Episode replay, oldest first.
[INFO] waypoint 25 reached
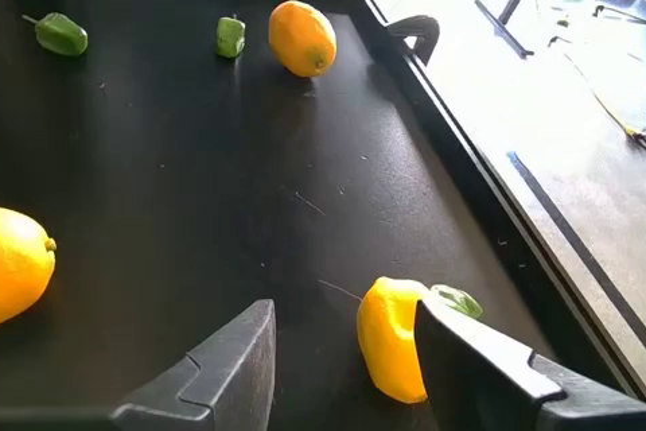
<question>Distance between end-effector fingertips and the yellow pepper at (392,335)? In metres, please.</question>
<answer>Around 0.125 m</answer>
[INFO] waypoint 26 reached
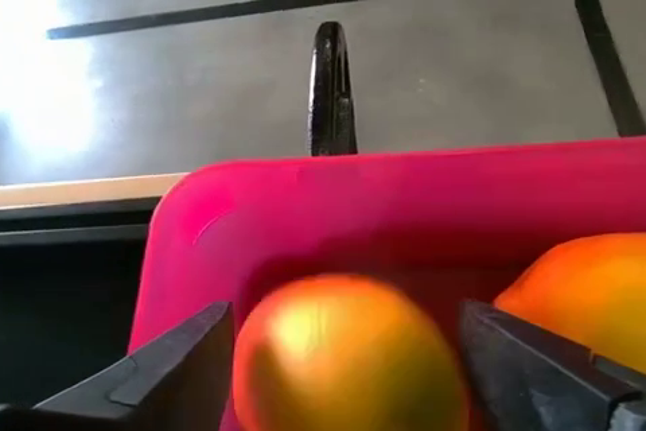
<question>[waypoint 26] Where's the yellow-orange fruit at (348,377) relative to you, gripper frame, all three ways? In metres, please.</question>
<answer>Left 0.003 m, down 0.006 m, back 0.015 m</answer>
